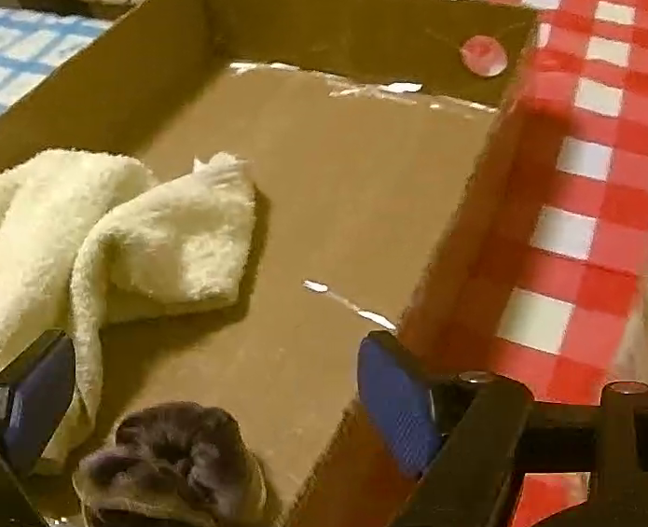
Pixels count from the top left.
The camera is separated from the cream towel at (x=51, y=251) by 24.3 cm.
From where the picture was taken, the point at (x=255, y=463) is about 22.4 cm away.
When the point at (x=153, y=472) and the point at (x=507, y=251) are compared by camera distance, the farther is the point at (x=507, y=251).
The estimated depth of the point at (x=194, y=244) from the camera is 28.3 cm.
